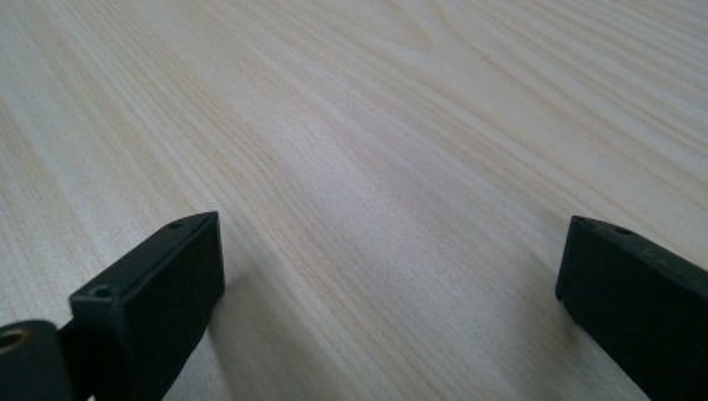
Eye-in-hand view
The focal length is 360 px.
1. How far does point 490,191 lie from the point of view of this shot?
112 millimetres
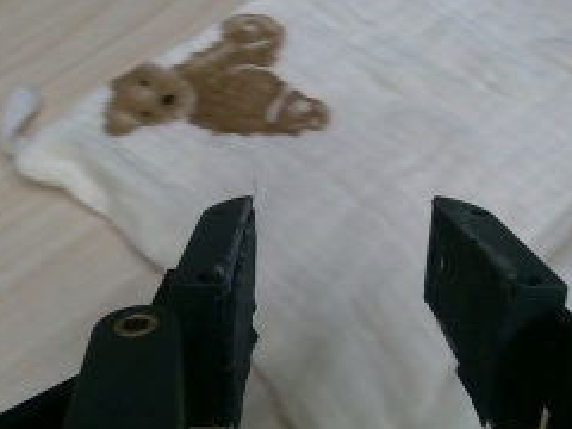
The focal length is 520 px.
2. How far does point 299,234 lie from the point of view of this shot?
166 millimetres
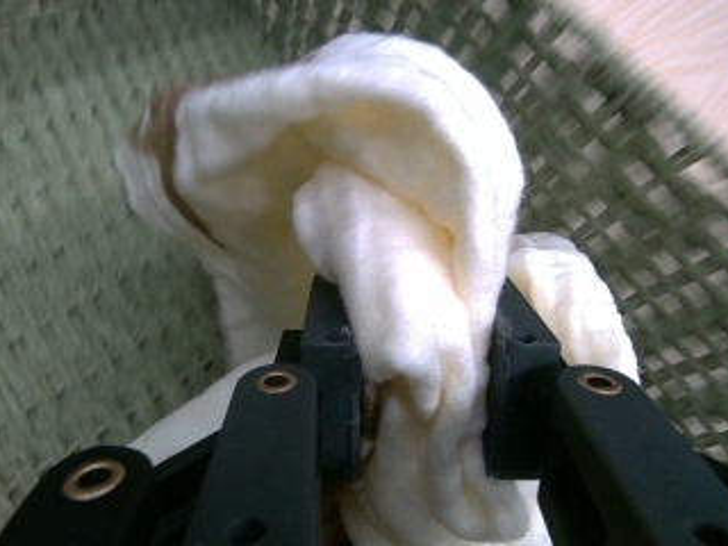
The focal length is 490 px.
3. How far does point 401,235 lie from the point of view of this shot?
85 millimetres
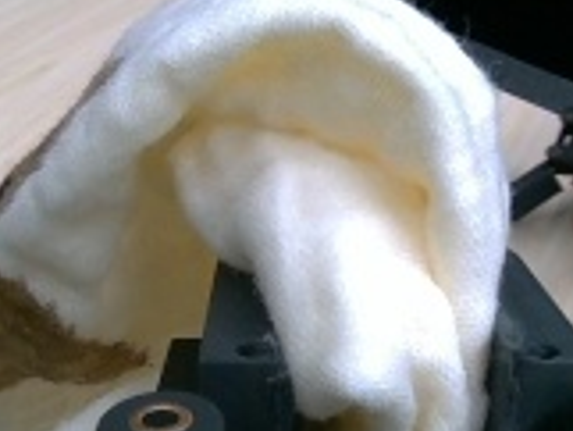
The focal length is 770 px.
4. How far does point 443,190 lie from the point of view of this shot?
84 millimetres
